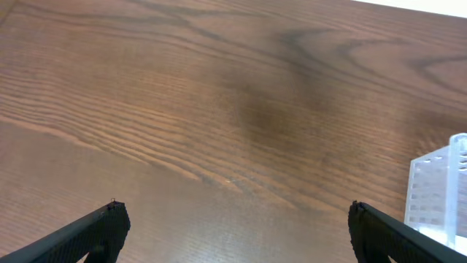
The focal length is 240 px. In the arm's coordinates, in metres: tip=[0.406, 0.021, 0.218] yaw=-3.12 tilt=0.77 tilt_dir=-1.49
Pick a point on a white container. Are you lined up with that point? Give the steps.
White container: pixel (436, 190)
Spot straight below the gripper: (243, 210)
Error right in the image: about 0.203 m
Error up in the image: about 0.022 m
Image right, in the arm's axes = (cos(yaw), sin(yaw)) = (cos(-3.12), sin(-3.12)) = (-1.000, -0.022)
Image up, in the arm's axes = (-sin(yaw), cos(yaw)) = (0.022, -1.000)
Move = error right * image right + error up * image up = 0.203 * (-1.000, -0.022) + 0.022 * (0.022, -1.000) = (-0.203, -0.026) m
Goal = tip + move = (0.406, 0.021) + (-0.203, -0.026) = (0.203, -0.005) m
Distance to move = sqrt((-0.203)^2 + (-0.026)^2) = 0.205 m
Lined up (within 0.02 m)? 0.205 >= 0.02, so no
